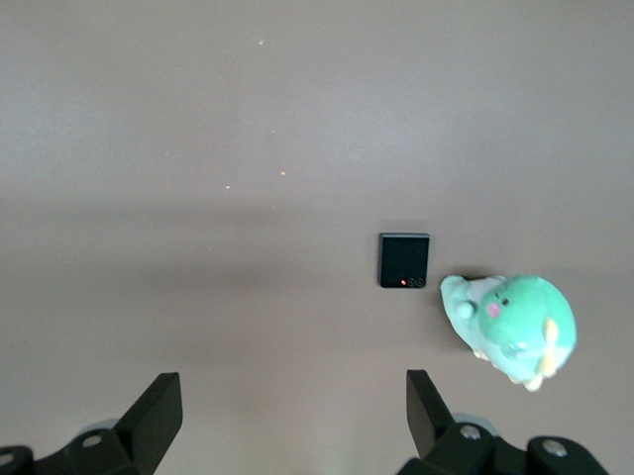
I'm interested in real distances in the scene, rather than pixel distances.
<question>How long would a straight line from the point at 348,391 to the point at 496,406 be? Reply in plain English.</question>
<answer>Taking depth into account, the point at 348,391 and the point at 496,406 are 251 millimeters apart.</answer>
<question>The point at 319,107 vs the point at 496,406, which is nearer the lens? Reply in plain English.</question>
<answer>Of the point at 319,107 and the point at 496,406, nearest the camera position is the point at 319,107.</answer>
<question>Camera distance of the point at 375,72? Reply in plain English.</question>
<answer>The point at 375,72 appears at a camera distance of 533 millimeters.</answer>
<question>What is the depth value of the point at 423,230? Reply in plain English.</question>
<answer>From where the picture was taken, the point at 423,230 is about 576 millimeters away.</answer>
